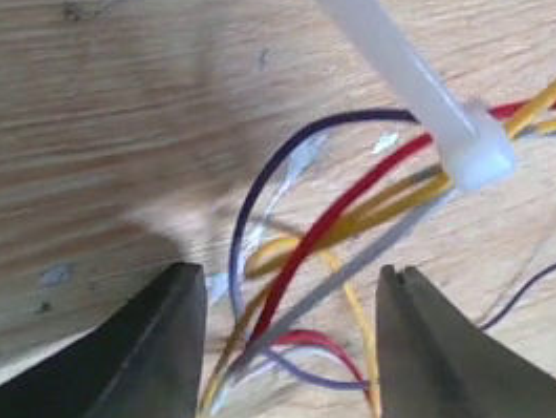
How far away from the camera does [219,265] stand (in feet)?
0.520

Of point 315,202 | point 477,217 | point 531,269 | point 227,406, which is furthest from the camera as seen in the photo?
point 531,269

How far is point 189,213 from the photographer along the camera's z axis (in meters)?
0.144

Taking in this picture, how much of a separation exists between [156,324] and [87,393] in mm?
24

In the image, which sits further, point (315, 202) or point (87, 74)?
point (315, 202)

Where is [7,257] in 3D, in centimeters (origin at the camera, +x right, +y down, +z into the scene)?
(-4.1, 0.7, 12.3)

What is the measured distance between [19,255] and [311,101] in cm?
5.8

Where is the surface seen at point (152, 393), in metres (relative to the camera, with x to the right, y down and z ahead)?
(-0.015, 0.023, 0.101)

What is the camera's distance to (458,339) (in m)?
0.103

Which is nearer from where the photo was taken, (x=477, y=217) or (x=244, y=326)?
(x=244, y=326)

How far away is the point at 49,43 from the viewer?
0.352 ft

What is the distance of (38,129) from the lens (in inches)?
4.49

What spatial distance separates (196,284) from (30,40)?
54mm

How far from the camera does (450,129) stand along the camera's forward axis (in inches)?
3.61

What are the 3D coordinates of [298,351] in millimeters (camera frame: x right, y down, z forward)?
(5, 34, 197)

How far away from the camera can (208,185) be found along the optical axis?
144 millimetres

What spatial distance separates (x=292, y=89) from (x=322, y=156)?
2.1 cm

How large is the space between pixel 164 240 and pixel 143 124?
0.026 metres

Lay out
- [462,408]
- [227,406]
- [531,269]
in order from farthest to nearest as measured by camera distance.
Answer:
[531,269]
[227,406]
[462,408]

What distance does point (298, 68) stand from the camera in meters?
0.142

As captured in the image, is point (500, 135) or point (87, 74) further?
point (87, 74)

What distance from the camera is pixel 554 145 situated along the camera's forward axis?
9.04 inches

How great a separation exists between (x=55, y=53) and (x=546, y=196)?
0.174 m
